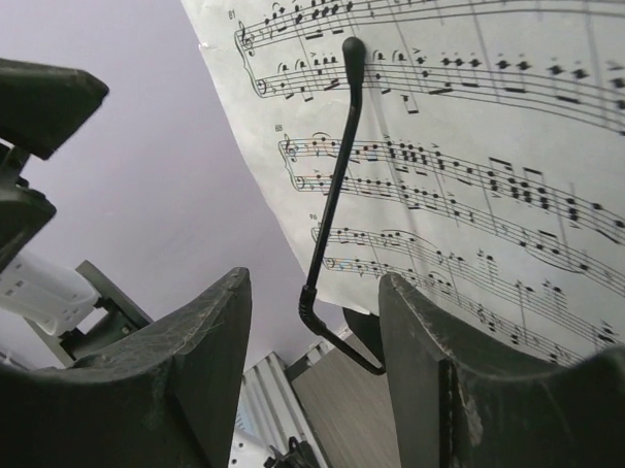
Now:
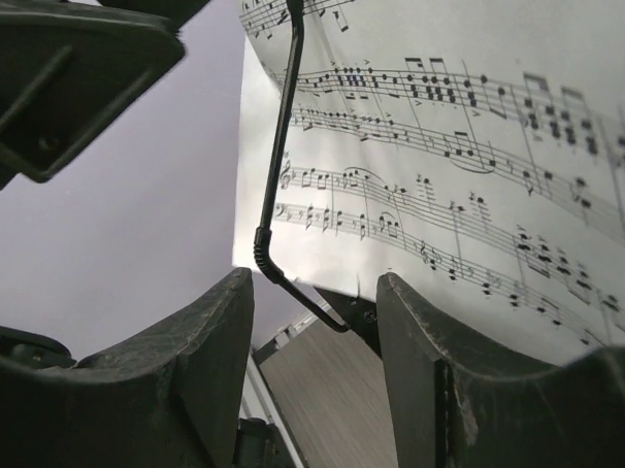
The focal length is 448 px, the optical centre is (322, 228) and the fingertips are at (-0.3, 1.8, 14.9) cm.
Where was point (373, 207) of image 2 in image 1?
[420, 265]
